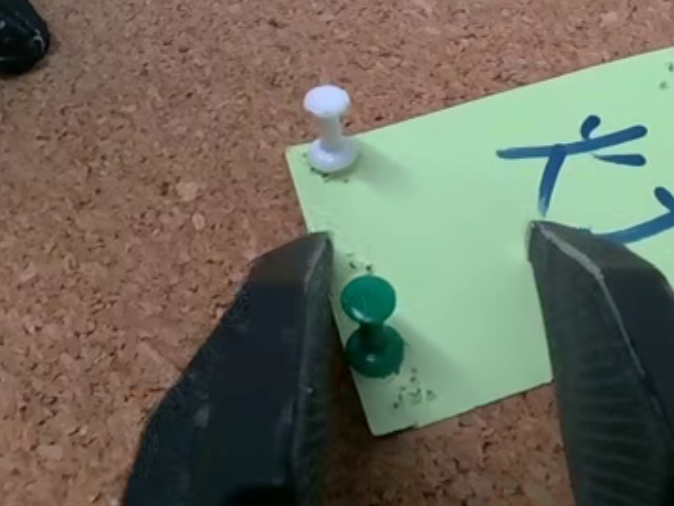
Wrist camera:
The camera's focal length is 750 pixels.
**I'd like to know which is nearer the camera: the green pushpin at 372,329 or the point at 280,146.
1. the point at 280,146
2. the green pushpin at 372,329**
2.

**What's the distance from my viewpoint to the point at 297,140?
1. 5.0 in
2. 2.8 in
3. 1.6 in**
1.

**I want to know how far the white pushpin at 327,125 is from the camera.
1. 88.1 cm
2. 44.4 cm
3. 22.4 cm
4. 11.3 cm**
4.

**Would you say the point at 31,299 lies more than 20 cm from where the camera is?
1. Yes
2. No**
2.

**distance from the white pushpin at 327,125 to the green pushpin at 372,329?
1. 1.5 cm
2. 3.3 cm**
2.

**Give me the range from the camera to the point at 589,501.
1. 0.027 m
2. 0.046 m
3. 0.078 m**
3.

